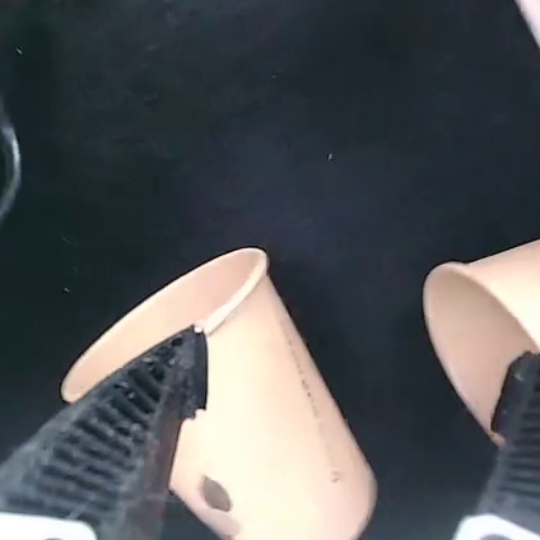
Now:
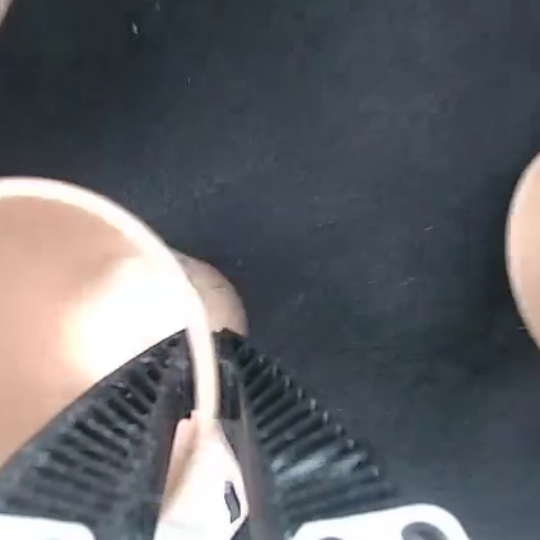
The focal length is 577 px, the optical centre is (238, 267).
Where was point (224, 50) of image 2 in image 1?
[139, 282]
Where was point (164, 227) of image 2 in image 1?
hidden
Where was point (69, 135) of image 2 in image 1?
[35, 385]
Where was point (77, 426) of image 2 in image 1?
on the gripper
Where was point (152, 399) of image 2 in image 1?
on the gripper
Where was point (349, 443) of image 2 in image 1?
on the gripper
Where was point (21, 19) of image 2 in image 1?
out of view
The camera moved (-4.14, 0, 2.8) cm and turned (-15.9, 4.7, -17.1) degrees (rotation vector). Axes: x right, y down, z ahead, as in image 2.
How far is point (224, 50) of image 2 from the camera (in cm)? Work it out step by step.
Same point in image 1: (139, 282)
Lens distortion: small
Corrected for the turn = (139, 282) rotated by (15.9, -4.7, 17.1) degrees = (110, 80)
Parallax in x = 110 − 224 = -114 px
Pixels from centre = 110 − 238 = -128 px
Depth = (focal length × move right − pixels from centre × move ahead) / parallax = (577 × (-4.14) − (-128) × 2.8) / (-114) = (-2388.78 − (-358.4)) / (-114) = -2030.38 / (-114) = 17.8 cm
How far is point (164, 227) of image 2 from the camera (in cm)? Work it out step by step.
Same point in image 1: hidden, so can't triangulate
Depth ≈ 19.9 cm
